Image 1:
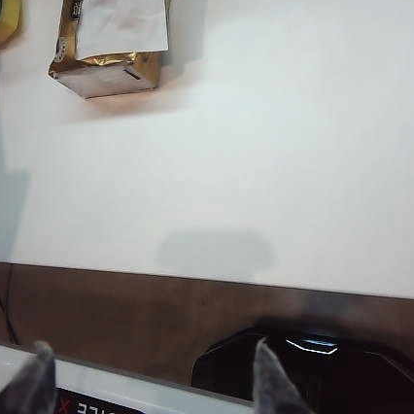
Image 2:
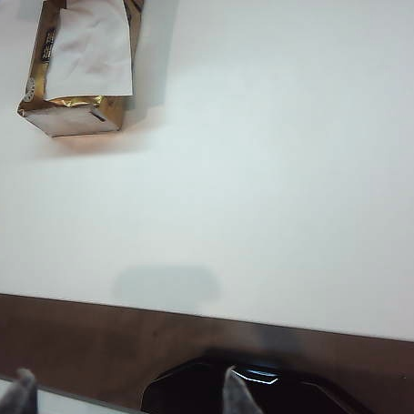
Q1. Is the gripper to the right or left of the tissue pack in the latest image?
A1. right

